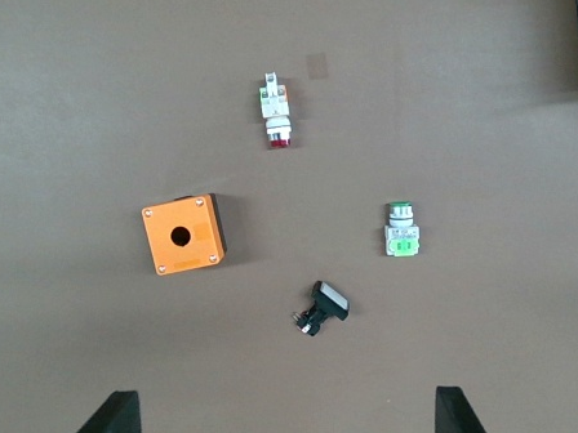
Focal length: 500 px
<question>Which sits closer to the camera, the point at (254, 115) or the point at (136, 420), in this frame?
1) the point at (136, 420)
2) the point at (254, 115)</question>
<answer>1)</answer>
<question>What is the distance between the camera and the point at (203, 178)?
1) 398 mm
2) 613 mm</question>
<answer>2)</answer>
<question>How far from the point at (474, 288) is the point at (205, 253)?
1) 215 mm
2) 138 mm
3) 336 mm</question>
<answer>3)</answer>
<question>Depth to the point at (475, 245), please.
1) 315 mm
2) 1203 mm
3) 615 mm
4) 2353 mm</question>
<answer>3)</answer>
<question>Camera distance of the point at (474, 288)?
1) 930 mm
2) 622 mm</question>
<answer>2)</answer>
<question>i need the depth for the point at (205, 253)
1) 205 mm
2) 339 mm
3) 562 mm
4) 123 mm</question>
<answer>3)</answer>
<question>From this vantage point, how far off is the point at (99, 211)?
1) 196 mm
2) 1105 mm
3) 349 mm
4) 621 mm</question>
<answer>4)</answer>
